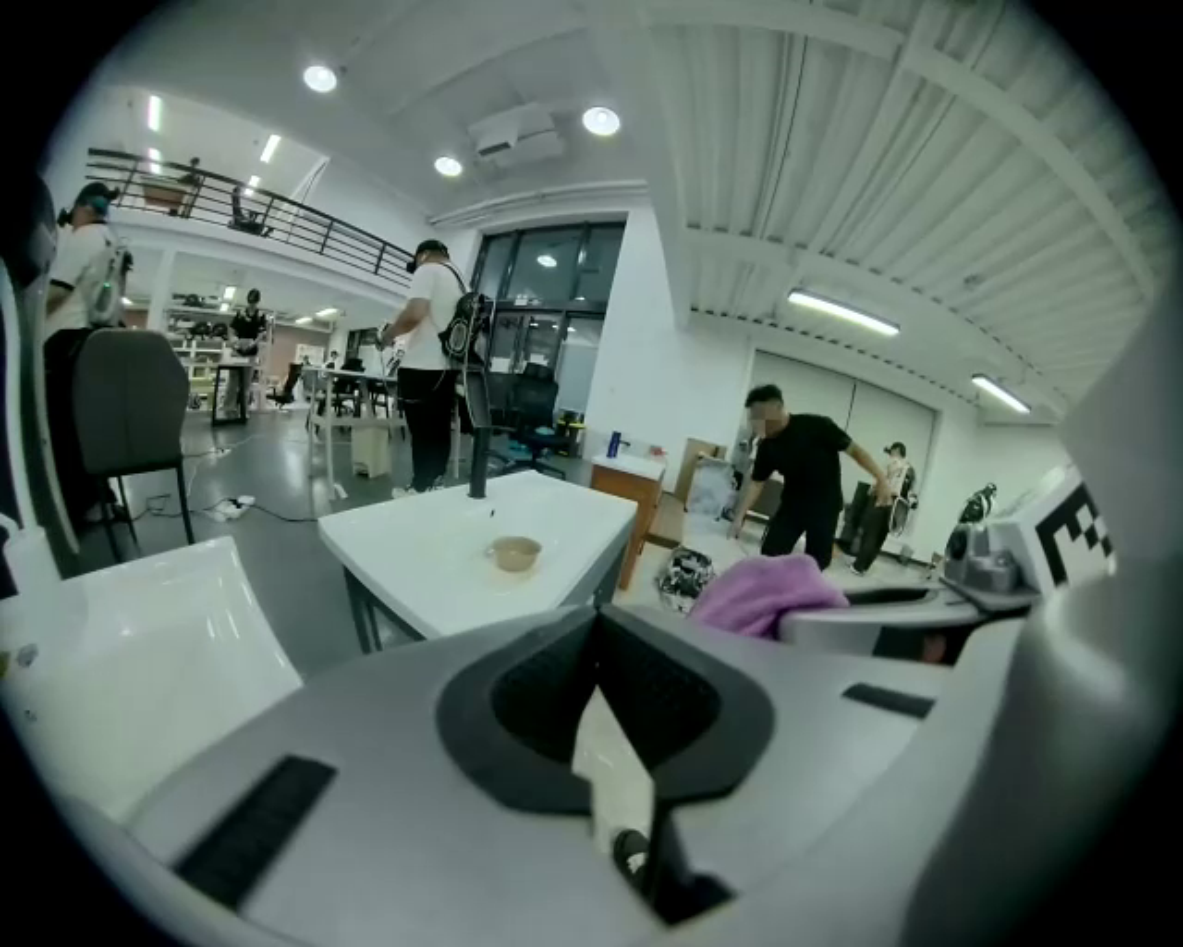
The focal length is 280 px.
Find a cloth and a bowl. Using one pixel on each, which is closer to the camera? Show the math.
Cloth: at (766, 594), depth ≈ 13.6 cm
Bowl: at (514, 550), depth ≈ 42.3 cm
Depths: 13.6 < 42.3
Closer: cloth
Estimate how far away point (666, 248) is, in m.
1.782
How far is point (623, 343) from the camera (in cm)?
352.0
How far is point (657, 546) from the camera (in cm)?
211.1
